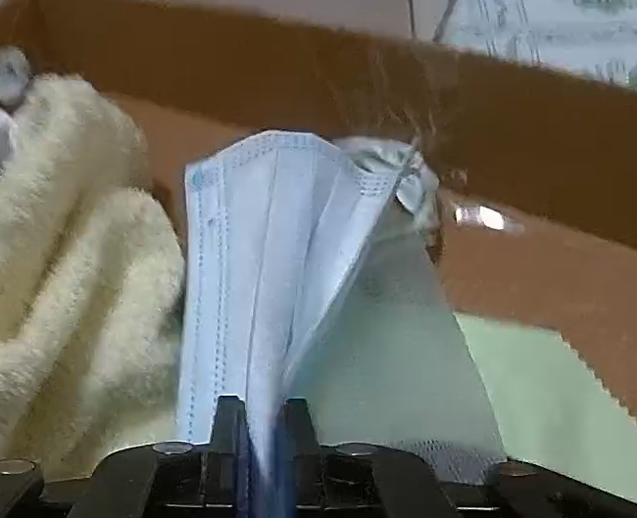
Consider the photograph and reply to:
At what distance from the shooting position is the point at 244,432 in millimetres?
113

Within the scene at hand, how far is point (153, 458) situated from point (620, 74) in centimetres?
27.4

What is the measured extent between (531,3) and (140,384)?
0.887 ft

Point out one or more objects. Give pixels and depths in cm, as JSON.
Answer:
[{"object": "blue face mask", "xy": [275, 269], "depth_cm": 15.0}, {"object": "green cloth", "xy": [540, 377], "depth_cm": 20.4}, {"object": "yellow fluffy towel", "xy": [30, 269], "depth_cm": 17.0}]

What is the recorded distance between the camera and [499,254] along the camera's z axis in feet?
0.78

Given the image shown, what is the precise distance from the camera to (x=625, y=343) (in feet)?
0.69

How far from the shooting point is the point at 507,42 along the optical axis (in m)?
0.32

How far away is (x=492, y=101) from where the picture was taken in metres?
0.22

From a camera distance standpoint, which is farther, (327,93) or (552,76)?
(327,93)

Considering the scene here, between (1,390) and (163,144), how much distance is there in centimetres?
16.7

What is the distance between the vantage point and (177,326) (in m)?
0.20

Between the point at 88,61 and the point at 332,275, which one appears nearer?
the point at 332,275

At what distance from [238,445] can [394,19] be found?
0.747ft

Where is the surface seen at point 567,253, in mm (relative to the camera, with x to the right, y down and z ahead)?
(83, -2, 234)

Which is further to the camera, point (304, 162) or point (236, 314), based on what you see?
point (304, 162)

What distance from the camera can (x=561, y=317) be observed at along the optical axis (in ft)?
0.72

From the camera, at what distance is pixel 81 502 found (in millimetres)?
78

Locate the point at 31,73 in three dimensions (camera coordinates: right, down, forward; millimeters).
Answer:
(-136, -88, 323)
